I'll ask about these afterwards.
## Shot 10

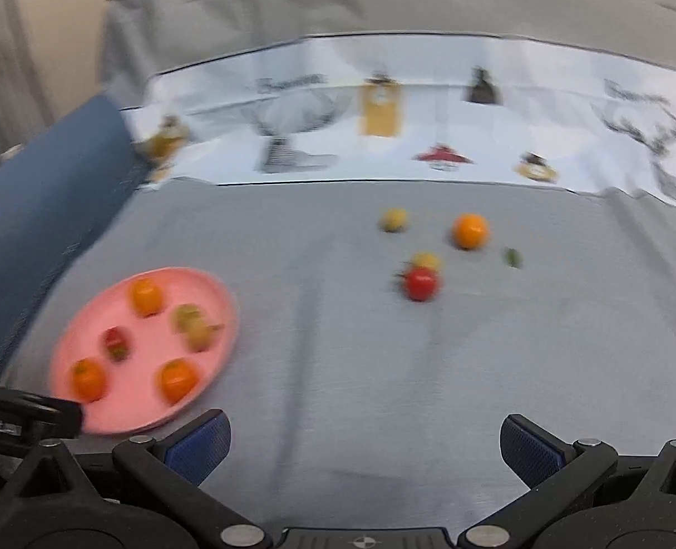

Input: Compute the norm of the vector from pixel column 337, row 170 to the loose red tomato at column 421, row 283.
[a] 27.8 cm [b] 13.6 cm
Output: [a] 27.8 cm
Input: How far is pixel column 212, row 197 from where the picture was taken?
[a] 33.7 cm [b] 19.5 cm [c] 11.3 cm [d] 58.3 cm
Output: [d] 58.3 cm
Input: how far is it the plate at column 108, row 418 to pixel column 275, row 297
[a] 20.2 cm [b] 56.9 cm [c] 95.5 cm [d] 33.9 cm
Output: [a] 20.2 cm
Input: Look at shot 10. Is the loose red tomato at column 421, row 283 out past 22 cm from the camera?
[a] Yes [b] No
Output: [a] Yes
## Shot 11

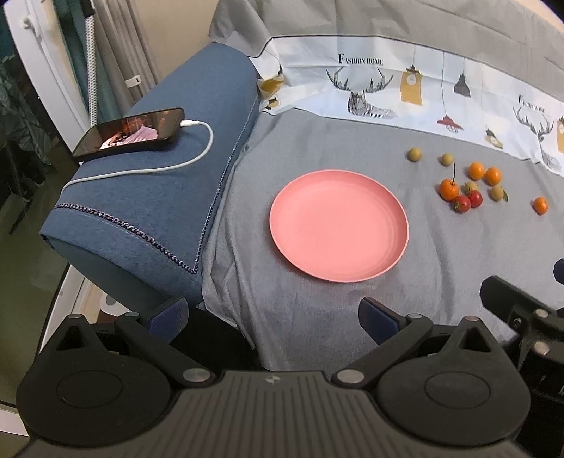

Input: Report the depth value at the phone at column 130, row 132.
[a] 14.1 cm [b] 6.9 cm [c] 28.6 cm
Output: [c] 28.6 cm
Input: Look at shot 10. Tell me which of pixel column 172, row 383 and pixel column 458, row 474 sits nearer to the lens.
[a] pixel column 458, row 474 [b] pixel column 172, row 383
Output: [a] pixel column 458, row 474
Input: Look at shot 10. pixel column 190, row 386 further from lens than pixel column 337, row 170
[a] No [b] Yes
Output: [a] No
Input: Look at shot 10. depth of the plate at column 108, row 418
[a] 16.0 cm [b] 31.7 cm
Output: [b] 31.7 cm
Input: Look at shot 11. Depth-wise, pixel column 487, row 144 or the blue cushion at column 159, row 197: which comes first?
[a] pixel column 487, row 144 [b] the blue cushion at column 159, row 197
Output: [b] the blue cushion at column 159, row 197
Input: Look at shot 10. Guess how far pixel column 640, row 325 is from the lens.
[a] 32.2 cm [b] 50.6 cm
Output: [a] 32.2 cm
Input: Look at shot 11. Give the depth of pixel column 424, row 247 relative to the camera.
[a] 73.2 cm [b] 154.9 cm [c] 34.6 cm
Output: [c] 34.6 cm
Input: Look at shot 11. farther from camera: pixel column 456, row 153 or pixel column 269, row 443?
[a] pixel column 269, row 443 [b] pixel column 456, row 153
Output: [b] pixel column 456, row 153
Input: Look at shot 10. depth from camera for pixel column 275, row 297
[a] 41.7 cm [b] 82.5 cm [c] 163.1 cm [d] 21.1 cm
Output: [a] 41.7 cm
